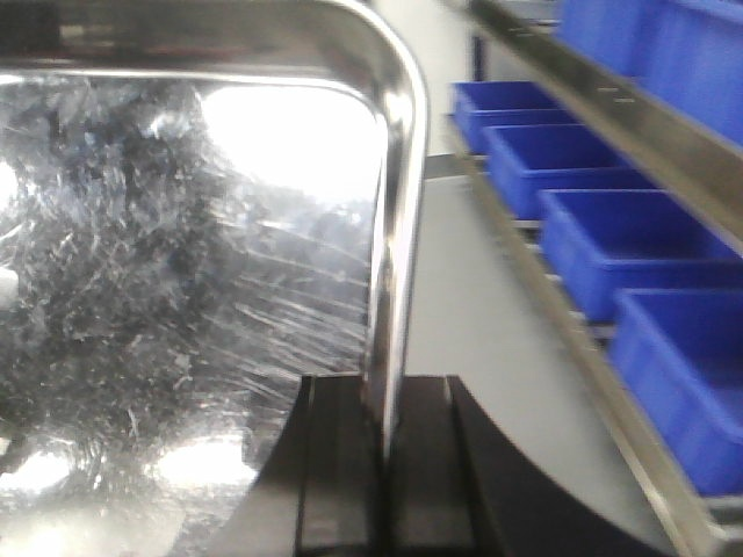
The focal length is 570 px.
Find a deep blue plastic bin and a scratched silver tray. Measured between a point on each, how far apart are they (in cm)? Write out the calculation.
Deep blue plastic bin: pixel (687, 327), depth: about 100.4 cm
Scratched silver tray: pixel (213, 159), depth: about 16.8 cm
Gap across the image: about 61.3 cm
Depth gap = 100.4 - 16.8 = 83.6 cm
Total distance = sqrt(gap across the image^2 + depth gap^2) = sqrt(61.3^2 + 83.6^2) = 103.7 cm
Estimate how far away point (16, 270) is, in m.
0.174
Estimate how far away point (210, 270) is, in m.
0.164
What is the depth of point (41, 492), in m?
0.170
